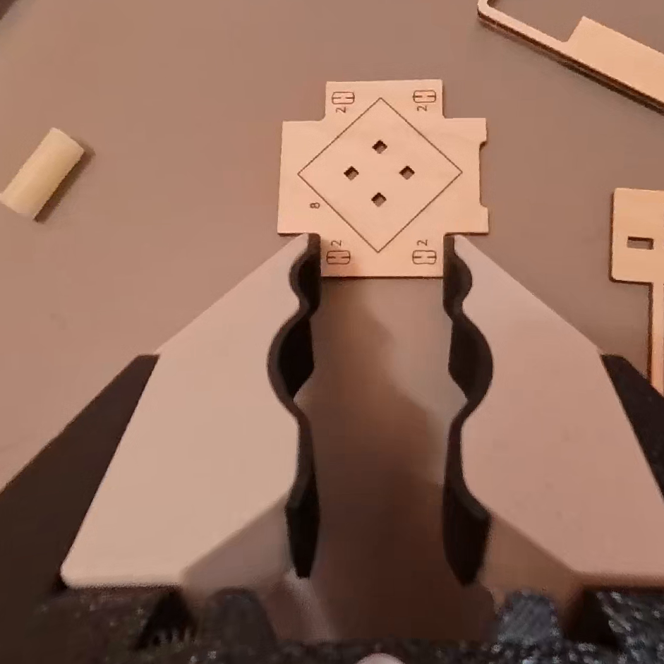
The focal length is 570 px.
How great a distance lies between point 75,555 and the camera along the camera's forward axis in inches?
2.75

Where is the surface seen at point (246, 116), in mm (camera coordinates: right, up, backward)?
(-23, 64, -166)

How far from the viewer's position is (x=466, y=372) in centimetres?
10.6

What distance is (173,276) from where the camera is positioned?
16.2 centimetres

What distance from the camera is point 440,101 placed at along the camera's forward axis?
15.5 centimetres

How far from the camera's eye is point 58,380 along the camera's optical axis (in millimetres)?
163

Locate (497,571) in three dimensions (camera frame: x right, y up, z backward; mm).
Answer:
(21, -29, -71)

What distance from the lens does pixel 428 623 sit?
0.139 meters

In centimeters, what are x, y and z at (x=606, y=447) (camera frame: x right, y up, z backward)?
(3.9, -1.6, -7.6)

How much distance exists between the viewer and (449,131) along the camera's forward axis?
6.03 inches

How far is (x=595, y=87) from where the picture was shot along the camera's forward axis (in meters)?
0.151

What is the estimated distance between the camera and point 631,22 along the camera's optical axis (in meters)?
0.151
